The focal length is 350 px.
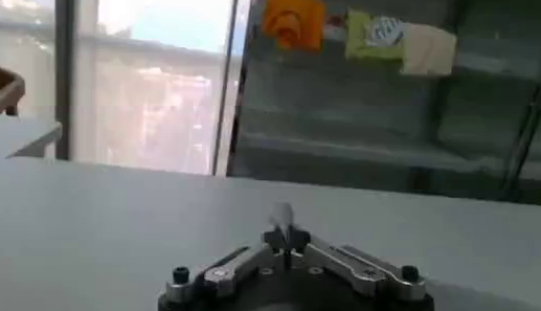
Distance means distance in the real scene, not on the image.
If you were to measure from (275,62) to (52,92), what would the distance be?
994mm

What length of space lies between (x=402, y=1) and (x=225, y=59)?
30.55 inches

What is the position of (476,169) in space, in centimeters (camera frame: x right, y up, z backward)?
(75.3, -4.9, -127.2)

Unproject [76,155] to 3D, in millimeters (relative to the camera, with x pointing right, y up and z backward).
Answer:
(-906, 0, -1588)

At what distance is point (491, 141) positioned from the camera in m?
1.242

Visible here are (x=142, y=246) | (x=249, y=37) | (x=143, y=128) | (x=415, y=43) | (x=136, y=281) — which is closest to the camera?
(x=136, y=281)

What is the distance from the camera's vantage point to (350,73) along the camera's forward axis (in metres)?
1.458

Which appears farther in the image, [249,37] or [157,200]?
[249,37]

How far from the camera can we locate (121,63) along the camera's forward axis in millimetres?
1502

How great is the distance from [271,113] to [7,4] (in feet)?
3.866

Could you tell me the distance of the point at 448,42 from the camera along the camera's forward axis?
1.111 metres

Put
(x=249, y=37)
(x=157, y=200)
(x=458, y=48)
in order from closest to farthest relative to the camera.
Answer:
(x=157, y=200) → (x=249, y=37) → (x=458, y=48)

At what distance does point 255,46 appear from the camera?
136.1 cm

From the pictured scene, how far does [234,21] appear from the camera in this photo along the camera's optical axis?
1.444 meters

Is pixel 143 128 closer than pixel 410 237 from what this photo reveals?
No

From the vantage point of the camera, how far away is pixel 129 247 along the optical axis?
31.9 centimetres

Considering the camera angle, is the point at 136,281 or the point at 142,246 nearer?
the point at 136,281

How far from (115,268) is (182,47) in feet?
4.523

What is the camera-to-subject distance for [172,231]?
1.172 feet

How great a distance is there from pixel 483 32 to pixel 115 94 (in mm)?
1541

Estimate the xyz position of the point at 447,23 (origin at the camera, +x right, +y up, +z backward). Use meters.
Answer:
(0.761, 0.569, -1.489)

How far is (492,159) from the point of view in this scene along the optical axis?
48.51 inches

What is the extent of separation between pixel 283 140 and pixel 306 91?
17.19 inches
